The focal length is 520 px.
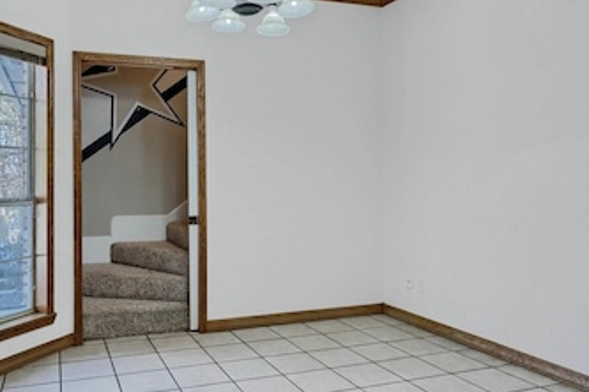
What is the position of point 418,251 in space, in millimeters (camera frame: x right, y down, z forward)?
(961, 447, 4479)

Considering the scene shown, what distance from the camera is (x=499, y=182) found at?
148 inches

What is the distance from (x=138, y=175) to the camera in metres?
5.46

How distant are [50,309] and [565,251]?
3.22 meters

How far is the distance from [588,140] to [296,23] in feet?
7.56

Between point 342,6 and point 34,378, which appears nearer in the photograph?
point 34,378

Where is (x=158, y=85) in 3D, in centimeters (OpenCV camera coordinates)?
(-151, -122, 557)

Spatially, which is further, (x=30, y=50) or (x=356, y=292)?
(x=356, y=292)

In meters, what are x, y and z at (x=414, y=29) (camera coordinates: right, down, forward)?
(0.94, -1.36, 4.44)

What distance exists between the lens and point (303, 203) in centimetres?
448

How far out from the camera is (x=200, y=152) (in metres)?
4.04

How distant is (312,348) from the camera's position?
383cm

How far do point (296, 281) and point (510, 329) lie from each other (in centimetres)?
158

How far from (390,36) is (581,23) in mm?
1725

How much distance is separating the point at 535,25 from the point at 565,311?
1.73 metres

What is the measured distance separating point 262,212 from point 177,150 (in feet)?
6.15

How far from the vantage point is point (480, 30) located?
3.86 meters

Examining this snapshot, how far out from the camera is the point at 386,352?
382cm

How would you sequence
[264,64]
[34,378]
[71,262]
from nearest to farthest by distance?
1. [34,378]
2. [71,262]
3. [264,64]

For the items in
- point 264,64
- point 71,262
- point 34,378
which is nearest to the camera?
point 34,378

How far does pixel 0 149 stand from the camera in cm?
306

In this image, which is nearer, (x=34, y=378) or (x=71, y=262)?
(x=34, y=378)

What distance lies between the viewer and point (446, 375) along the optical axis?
3.43m
